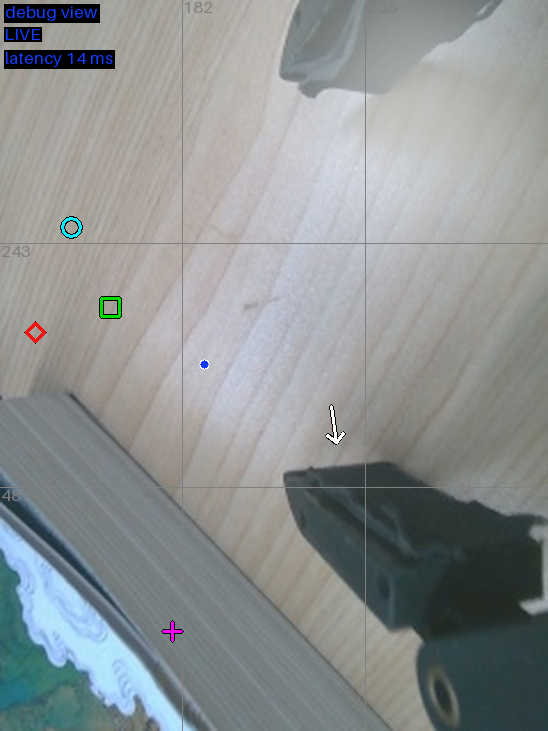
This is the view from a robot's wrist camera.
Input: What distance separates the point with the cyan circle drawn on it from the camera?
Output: About 14.5 cm
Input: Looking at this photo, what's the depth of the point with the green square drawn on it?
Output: About 13.9 cm
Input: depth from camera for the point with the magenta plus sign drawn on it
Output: About 10.0 cm
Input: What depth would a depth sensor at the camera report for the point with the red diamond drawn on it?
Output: About 15.6 cm
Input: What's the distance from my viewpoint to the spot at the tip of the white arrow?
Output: About 10.9 cm
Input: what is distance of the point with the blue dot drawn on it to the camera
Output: About 12.5 cm
